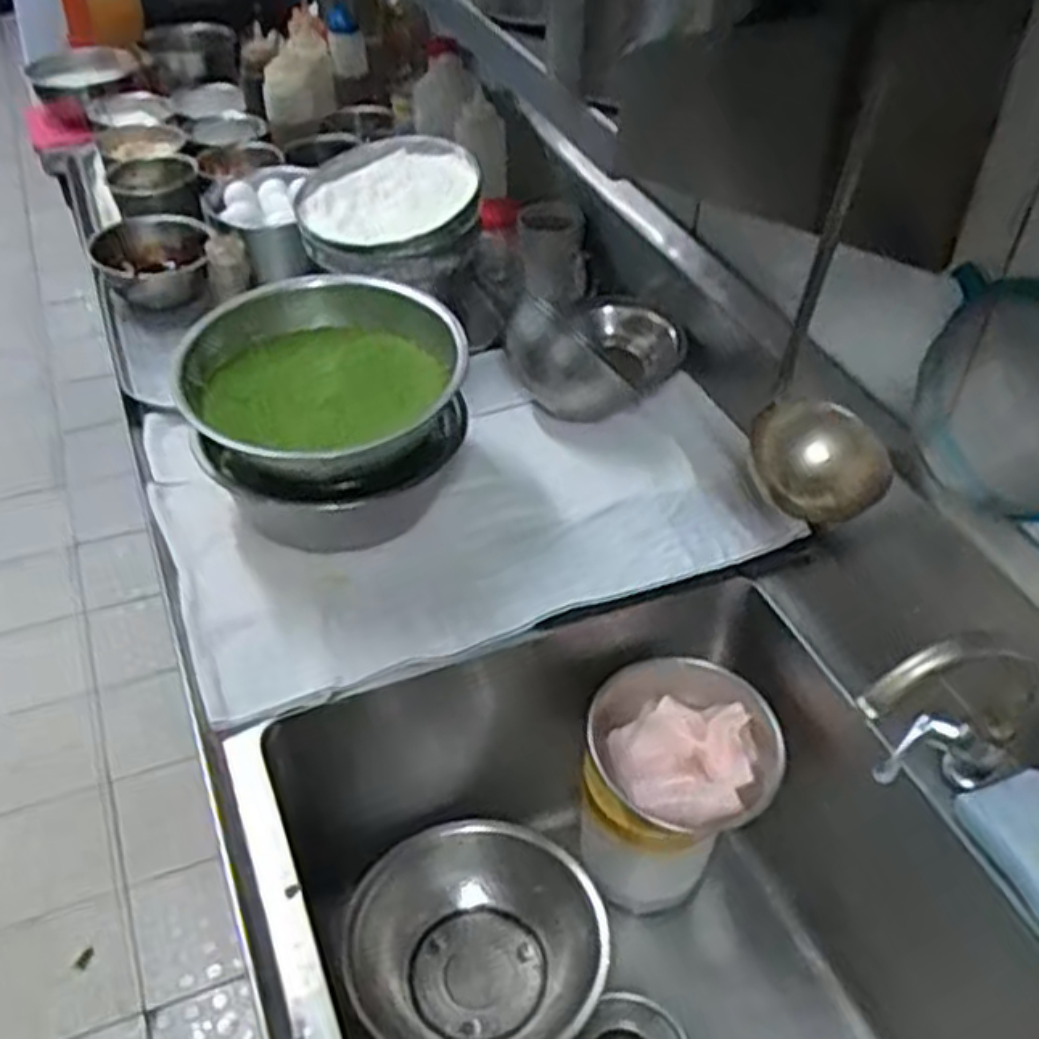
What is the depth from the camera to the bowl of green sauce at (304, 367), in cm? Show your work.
Edges: (173, 374), (466, 374)
True span across the line of sight ~ 28.4 cm
Span in the image = 466 - 173 = 293 px
Focal length ~ 1030 px
Distance = focal length * true span / span in the image = 1030 * 28.4 / 293 = 99.8 cm
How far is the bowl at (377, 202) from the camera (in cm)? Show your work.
Edges: (298, 225), (481, 179)
True span across the line of sight ~ 23.2 cm
Span in the image = sqrt((481 - 298)**2 + (225 - 179)**2) = 189 px
Distance = focal length * true span / span in the image = 1030 * 23.2 / 189 = 126.4 cm
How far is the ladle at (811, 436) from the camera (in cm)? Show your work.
Edges: (872, 81), (878, 501)
True span across the line of sight ~ 33.3 cm
Span in the image = sqrt((878 - 872)**2 + (501 - 81)**2) = 420 px
Distance = focal length * true span / span in the image = 1030 * 33.3 / 420 = 81.7 cm
